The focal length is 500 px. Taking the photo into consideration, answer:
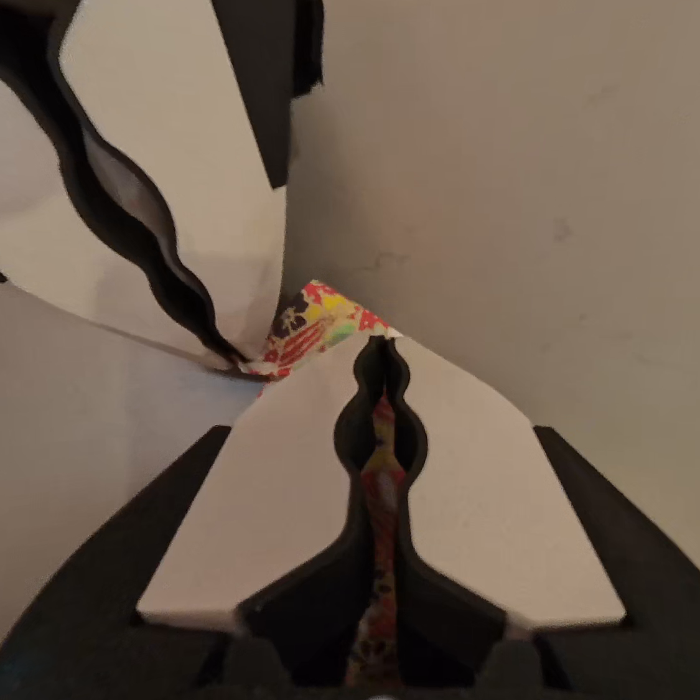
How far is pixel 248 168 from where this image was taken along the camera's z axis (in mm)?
103

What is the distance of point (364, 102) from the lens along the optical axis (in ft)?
0.54

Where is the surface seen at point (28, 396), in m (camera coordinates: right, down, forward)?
(-0.095, 0.015, 0.159)

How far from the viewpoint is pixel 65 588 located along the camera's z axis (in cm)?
6.7

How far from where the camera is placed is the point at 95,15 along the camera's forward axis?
8.4 cm

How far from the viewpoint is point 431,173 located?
156 mm

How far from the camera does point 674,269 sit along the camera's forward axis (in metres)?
0.14

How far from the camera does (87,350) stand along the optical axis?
159 millimetres

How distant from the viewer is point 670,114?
0.490 feet

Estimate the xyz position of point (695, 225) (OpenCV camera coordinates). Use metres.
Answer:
(0.101, -0.035, 0.141)

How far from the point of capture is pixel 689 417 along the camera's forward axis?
0.424ft

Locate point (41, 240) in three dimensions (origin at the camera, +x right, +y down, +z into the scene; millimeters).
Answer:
(-59, -20, 104)
